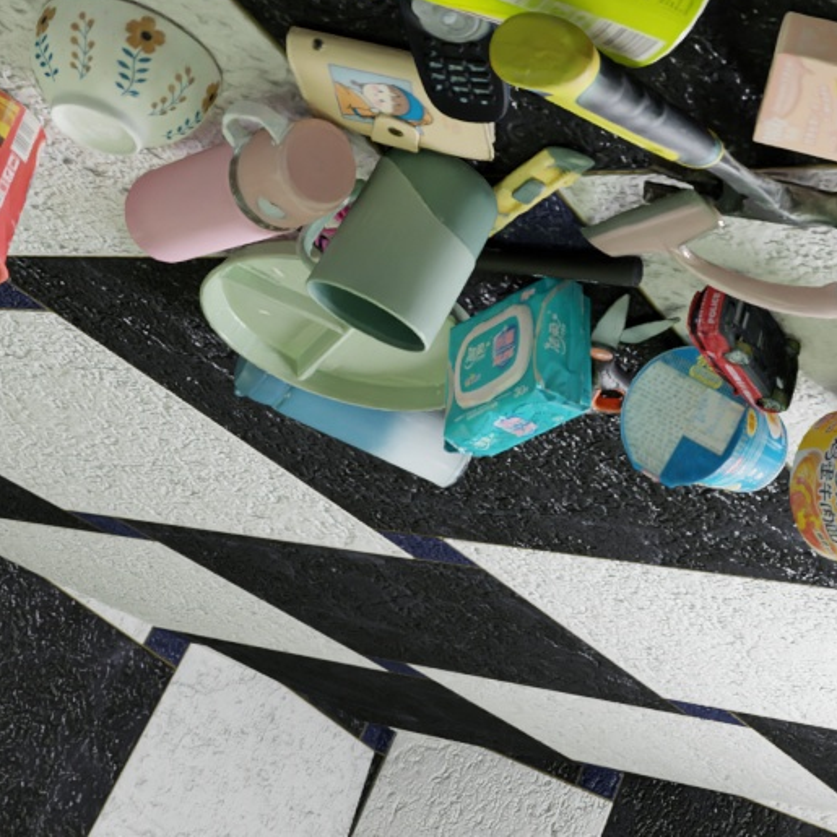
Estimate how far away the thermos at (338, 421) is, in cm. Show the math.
Edges: (239, 360), (467, 463)
Real size across the view ≈ 21.8 cm
Apparent size = sqrt((467 - 239)^2 + (463 - 360)^2) = 250 px
Focal length ≈ 1490 px
Depth = focal length * real size / apparent size = 1490 * 21.8 / 250 = 129.9 cm
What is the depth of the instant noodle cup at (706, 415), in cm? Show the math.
Edges: (619, 429), (785, 429)
Real size across the view ≈ 12.0 cm
Apparent size = 785 - 619 = 166 px
Depth = focal length * real size / apparent size = 1490 * 12.0 / 166 = 107.7 cm
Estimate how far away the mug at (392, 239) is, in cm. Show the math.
Edges: (457, 158), (357, 330)
Real size across the view ≈ 12.1 cm
Apparent size = sqrt((457 - 357)^2 + (330 - 158)^2) = 199 px
Depth = focal length * real size / apparent size = 1490 * 12.1 / 199 = 90.6 cm
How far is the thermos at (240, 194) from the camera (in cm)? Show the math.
Edges: (124, 213), (354, 147)
Real size across the view ≈ 14.9 cm
Apparent size = sqrt((354 - 124)^2 + (213 - 147)^2) = 239 px
Depth = focal length * real size / apparent size = 1490 * 14.9 / 239 = 92.9 cm
